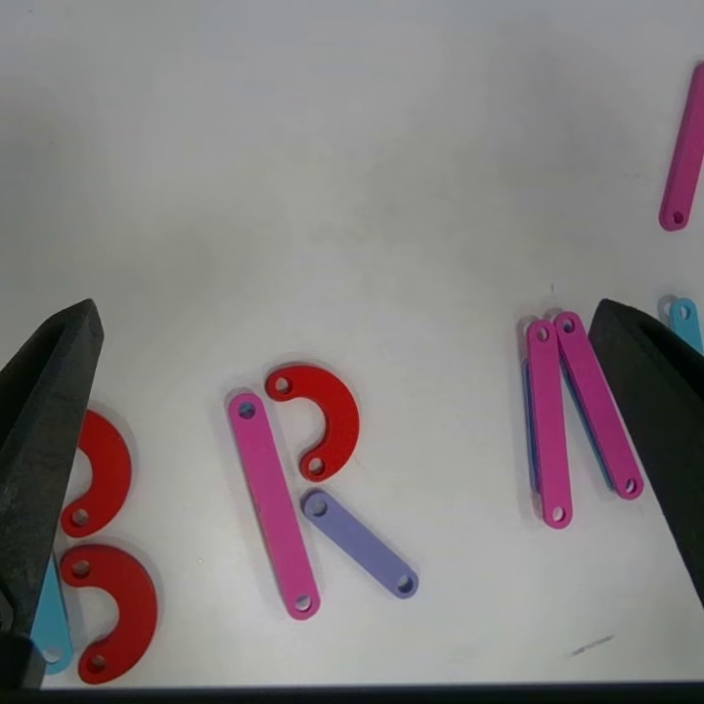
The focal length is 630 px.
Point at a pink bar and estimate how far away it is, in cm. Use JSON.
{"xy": [249, 421], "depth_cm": 35.1}
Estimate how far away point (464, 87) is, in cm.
40.6
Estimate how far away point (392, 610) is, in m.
0.376
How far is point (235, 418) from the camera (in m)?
0.351
